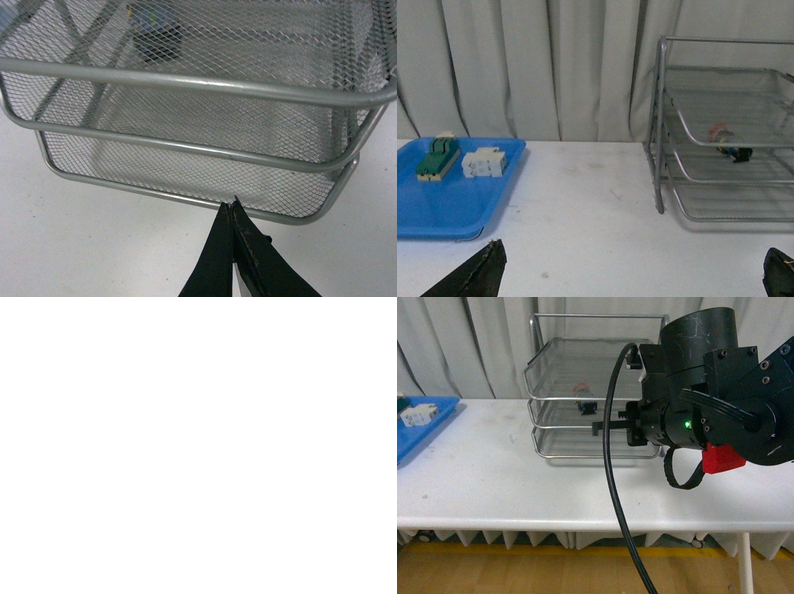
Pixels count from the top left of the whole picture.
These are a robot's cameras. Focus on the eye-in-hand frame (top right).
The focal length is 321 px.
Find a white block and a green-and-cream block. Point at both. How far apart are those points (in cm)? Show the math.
White block: pixel (484, 161), depth ≈ 59.8 cm
Green-and-cream block: pixel (436, 158), depth ≈ 62.9 cm
Offset across the image ≈ 10.8 cm
Depth offset = 62.9 − 59.8 = 3.1 cm
Straight-line distance = √(offset across the image² + depth offset²) = √(10.8² + 3.1²) = 11.2 cm
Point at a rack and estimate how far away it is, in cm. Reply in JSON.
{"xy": [665, 141], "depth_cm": 55.0}
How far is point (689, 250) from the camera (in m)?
0.463
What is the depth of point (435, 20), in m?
0.603
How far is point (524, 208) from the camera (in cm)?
54.0
